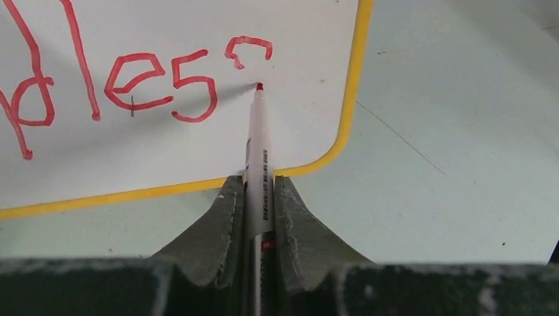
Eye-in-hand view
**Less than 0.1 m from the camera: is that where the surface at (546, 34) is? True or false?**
false

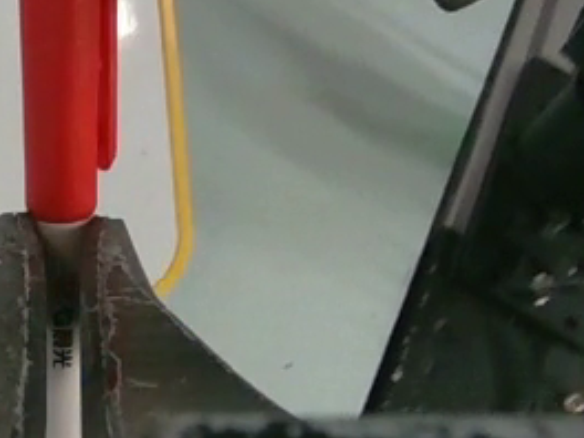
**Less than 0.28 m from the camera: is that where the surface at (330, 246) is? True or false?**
false

